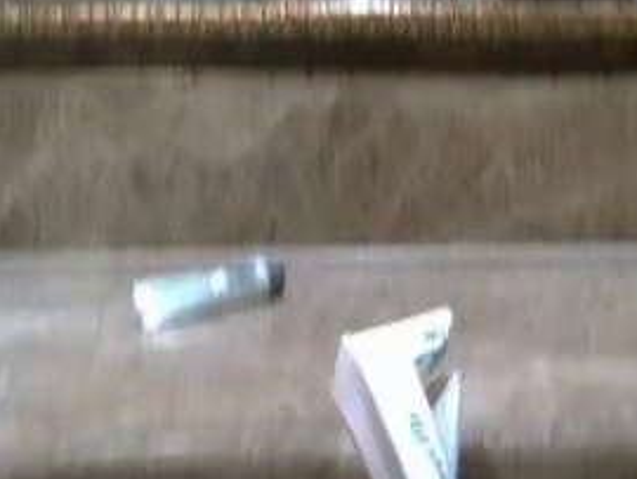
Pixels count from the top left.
Would you say the spot at (x=553, y=324) sits under 1000mm away from the camera?
yes
Would you say the small tube located at (x=211, y=293) sits under 1000mm away from the camera?
yes
Would you say the spot at (x=286, y=60) sits under 1500mm away from the camera?
yes
Would you say the spot at (x=253, y=274) sits under 200mm away from the camera?
no
Would you say the spot at (x=631, y=197) sits under 340mm away from the camera?
no
Would you say the spot at (x=595, y=60) sits under 300mm away from the camera?
no
Estimate how far from the lens the spot at (x=567, y=447) is.
385mm
